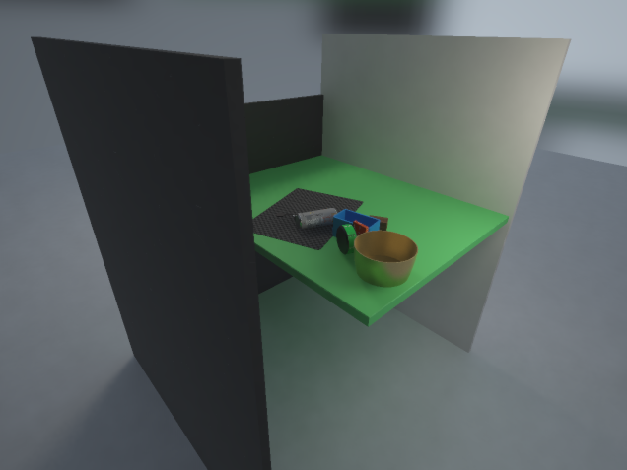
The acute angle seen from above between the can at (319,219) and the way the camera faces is 67°.
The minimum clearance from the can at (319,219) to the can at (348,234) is 110 millimeters.
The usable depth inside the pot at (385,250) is 75 millimeters.
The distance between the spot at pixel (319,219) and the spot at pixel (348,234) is 185 millimeters.
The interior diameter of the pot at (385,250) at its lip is 159 millimeters.
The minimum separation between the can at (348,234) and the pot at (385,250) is 8 millimeters.
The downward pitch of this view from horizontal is 29°.
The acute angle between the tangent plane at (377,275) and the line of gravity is 9°.
